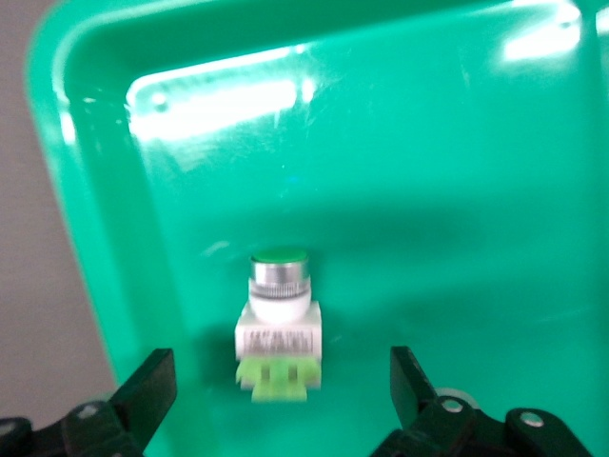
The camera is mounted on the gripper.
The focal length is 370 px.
### How far off is pixel column 304, row 210 from whoever took this picture?
a) 5 cm
b) 12 cm
c) 8 cm
d) 18 cm
d

### Tell me which of pixel column 80, row 101 and pixel column 363, row 223 sits nearer to the lens.
a) pixel column 80, row 101
b) pixel column 363, row 223
a

### Check which of pixel column 24, row 296 and pixel column 260, row 366 is farther from the camera.
a) pixel column 24, row 296
b) pixel column 260, row 366
a

### Distance between pixel column 80, row 101 and pixel column 441, row 182 please
a) 16 cm
b) 29 cm
a

